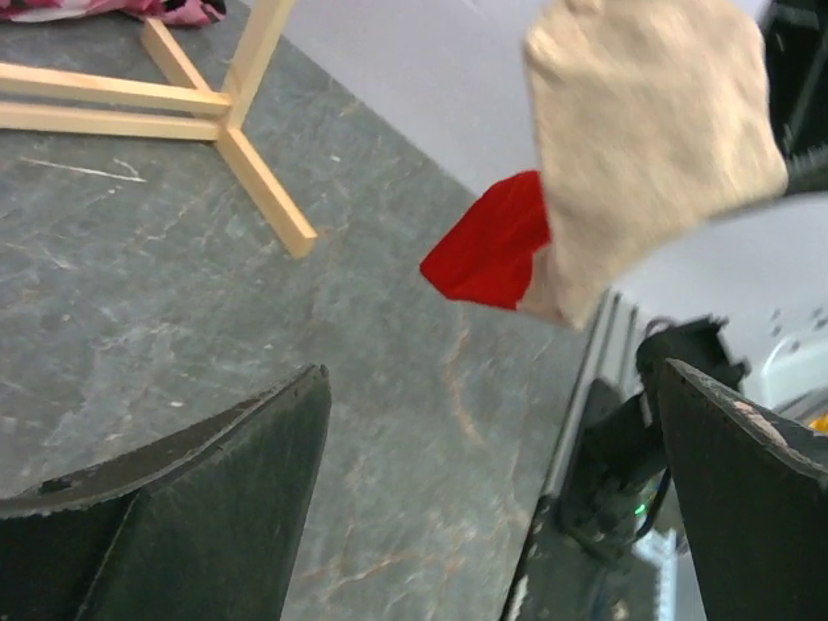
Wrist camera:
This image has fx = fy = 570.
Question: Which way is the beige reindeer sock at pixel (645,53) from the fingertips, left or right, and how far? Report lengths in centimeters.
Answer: 4.8 cm right

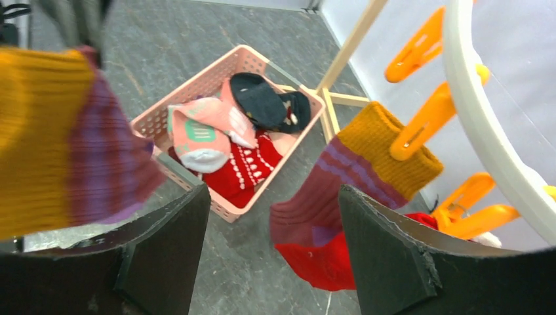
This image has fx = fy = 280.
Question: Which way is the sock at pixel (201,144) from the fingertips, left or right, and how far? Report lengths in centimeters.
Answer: 10.9 cm left

